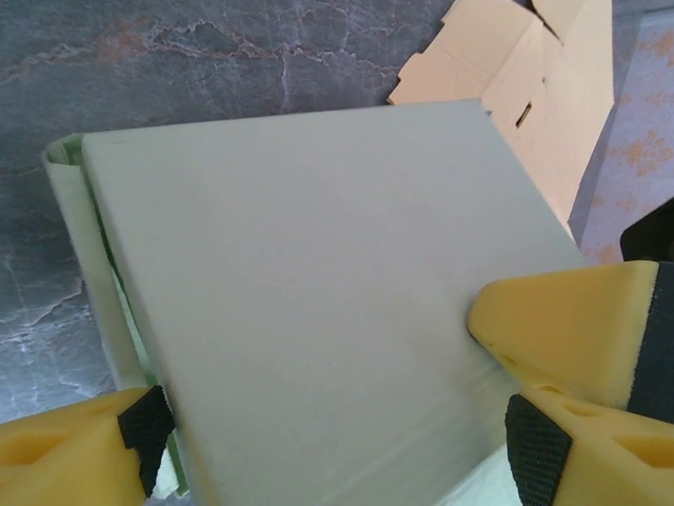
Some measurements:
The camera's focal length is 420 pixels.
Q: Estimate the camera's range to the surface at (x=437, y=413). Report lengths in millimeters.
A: 102 millimeters.
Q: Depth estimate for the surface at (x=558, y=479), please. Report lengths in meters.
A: 0.073 meters.
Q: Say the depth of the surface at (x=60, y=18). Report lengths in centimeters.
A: 11.2 centimeters.
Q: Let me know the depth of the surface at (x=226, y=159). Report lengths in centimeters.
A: 10.9 centimeters.
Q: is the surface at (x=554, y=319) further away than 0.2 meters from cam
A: No.
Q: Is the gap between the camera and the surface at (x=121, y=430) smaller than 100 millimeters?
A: Yes.
